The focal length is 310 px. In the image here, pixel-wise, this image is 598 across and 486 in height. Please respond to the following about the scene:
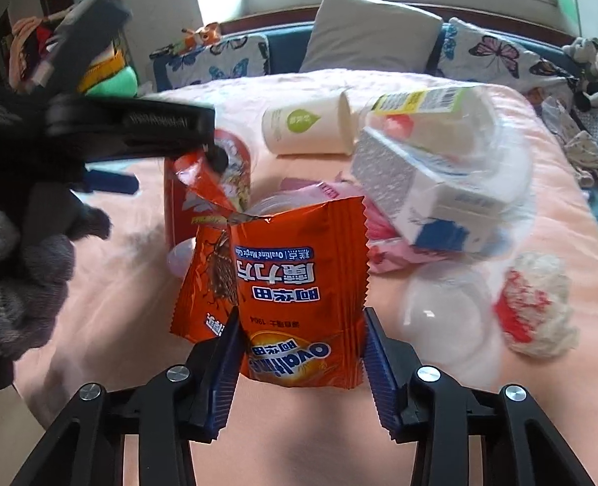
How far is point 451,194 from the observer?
0.486 ft

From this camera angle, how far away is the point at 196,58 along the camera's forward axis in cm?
124.4

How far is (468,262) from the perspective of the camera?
0.19m

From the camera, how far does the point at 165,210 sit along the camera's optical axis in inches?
7.30

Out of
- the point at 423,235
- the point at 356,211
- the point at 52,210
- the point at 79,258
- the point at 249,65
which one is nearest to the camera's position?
the point at 356,211

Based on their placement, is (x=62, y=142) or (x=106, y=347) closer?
(x=62, y=142)

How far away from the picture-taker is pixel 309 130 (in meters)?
0.28

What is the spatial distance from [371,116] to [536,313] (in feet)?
0.74

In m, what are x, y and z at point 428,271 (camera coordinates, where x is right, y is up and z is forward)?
(0.088, -0.019, 0.195)

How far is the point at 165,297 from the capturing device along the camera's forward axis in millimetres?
212

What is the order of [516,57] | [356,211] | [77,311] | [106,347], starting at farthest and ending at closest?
[516,57]
[77,311]
[106,347]
[356,211]

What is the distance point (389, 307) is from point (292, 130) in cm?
19.0

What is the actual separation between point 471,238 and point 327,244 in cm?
12.6

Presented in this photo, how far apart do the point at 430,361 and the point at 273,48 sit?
1.43 metres

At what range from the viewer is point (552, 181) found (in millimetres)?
235

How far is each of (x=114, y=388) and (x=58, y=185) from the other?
133 mm

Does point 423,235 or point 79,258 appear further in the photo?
point 79,258

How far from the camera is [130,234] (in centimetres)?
27.5

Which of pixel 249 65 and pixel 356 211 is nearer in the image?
pixel 356 211

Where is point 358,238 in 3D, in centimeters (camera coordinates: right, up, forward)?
(1.9, 0.1, 9.6)

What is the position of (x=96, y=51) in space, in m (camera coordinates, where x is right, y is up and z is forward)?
(-0.105, 0.098, 0.109)

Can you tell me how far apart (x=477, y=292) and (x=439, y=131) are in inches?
5.14

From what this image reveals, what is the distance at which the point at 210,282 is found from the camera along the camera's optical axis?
0.14 meters
